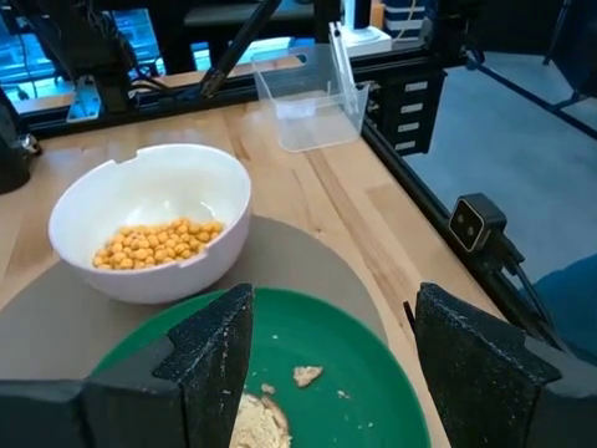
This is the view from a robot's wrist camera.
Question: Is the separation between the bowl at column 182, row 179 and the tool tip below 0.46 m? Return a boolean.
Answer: True

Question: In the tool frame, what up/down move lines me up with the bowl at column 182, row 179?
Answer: 0.046 m down

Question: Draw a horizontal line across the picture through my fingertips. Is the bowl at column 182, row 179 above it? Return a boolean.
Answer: True

